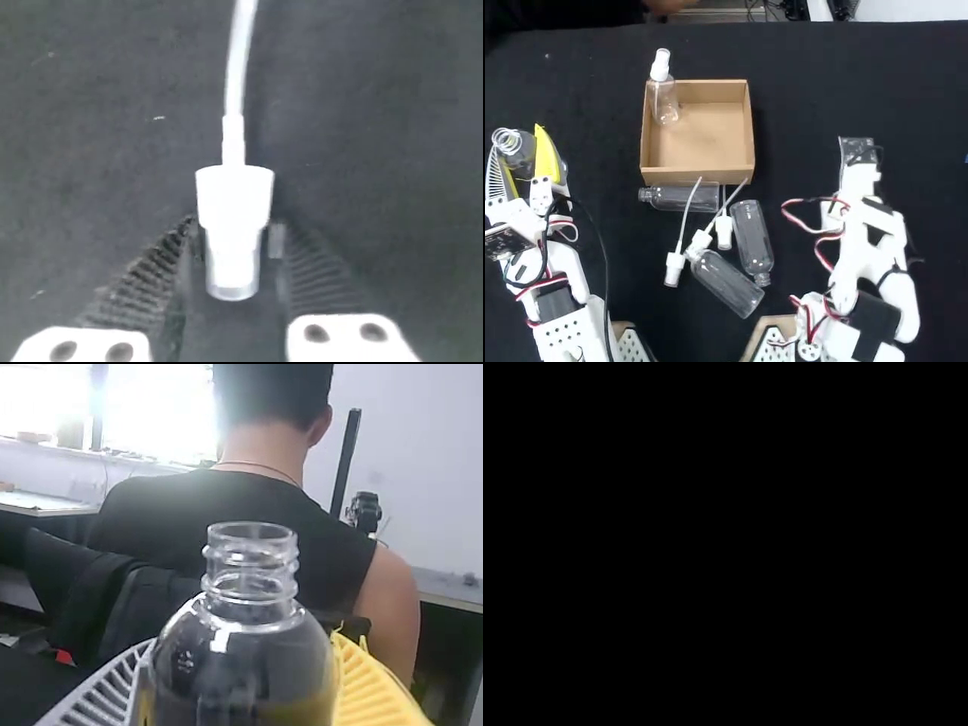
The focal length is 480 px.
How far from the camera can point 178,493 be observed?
2.151ft

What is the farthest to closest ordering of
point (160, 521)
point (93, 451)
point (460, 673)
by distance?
point (93, 451)
point (460, 673)
point (160, 521)

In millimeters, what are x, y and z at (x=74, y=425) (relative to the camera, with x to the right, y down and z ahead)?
(-891, -635, 2573)

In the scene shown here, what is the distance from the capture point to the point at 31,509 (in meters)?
1.861

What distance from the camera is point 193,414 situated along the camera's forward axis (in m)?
2.388

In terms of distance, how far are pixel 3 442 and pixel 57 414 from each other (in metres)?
0.363

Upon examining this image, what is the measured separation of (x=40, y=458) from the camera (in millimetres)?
2600

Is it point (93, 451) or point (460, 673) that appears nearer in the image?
point (460, 673)

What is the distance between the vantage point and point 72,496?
2566mm

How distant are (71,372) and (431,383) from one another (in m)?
1.772

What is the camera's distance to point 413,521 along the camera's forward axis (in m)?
2.123

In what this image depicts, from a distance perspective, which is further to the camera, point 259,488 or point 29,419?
point 29,419

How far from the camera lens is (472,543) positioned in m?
2.026

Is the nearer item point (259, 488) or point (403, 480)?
point (259, 488)

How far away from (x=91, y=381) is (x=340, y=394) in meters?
1.280

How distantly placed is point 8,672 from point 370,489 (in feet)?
6.263

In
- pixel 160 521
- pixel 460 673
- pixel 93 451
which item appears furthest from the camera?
pixel 93 451

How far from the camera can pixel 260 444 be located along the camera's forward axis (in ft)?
2.369

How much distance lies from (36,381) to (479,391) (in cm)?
218.6

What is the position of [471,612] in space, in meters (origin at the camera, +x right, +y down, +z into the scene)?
(0.848, 0.250, 1.800)

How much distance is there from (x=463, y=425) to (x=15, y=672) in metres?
1.994

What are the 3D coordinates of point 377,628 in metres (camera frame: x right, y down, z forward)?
(0.177, 0.110, 0.626)

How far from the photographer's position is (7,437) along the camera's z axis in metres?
2.672
